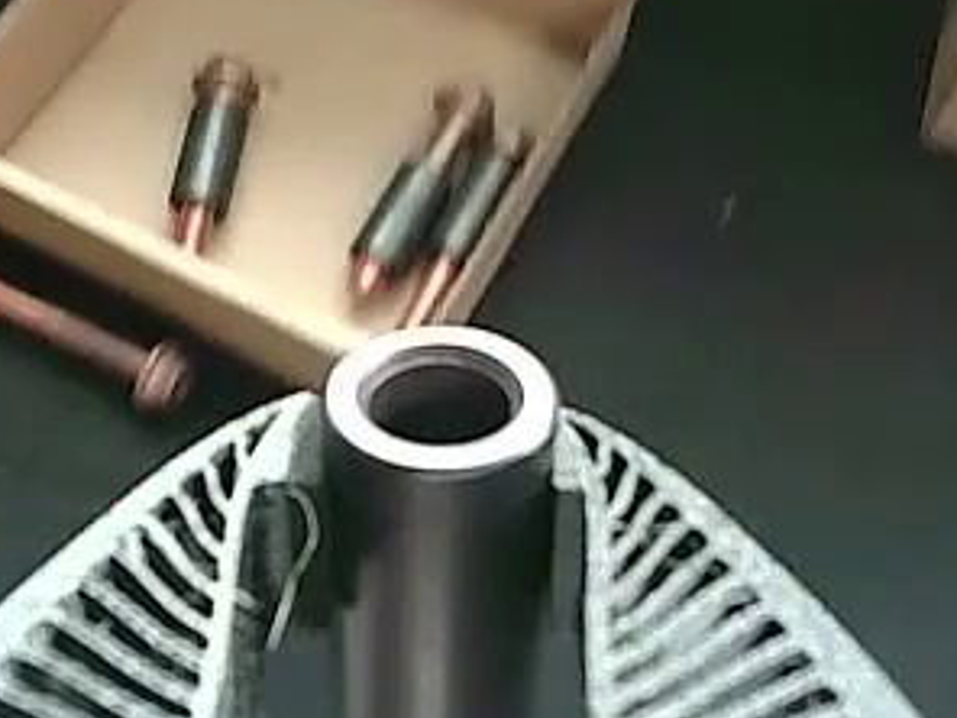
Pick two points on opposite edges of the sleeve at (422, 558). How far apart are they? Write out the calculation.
Real size ≈ 1.9 cm
Edges: (327, 561), (550, 554)
Size in the image = √((550 - 327)² + (561 - 554)²) = 223 px
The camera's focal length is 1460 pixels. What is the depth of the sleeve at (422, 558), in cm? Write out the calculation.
Distance = focal length · real size / size in the image = 1460 · 1.9 / 223 = 12.4 cm
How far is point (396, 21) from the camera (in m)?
0.489
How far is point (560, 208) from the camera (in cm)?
46.4
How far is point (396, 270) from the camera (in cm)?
42.7
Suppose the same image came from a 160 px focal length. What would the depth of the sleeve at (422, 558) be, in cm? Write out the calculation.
Distance = focal length · real size / size in the image = 160 · 1.9 / 223 = 1.4 cm
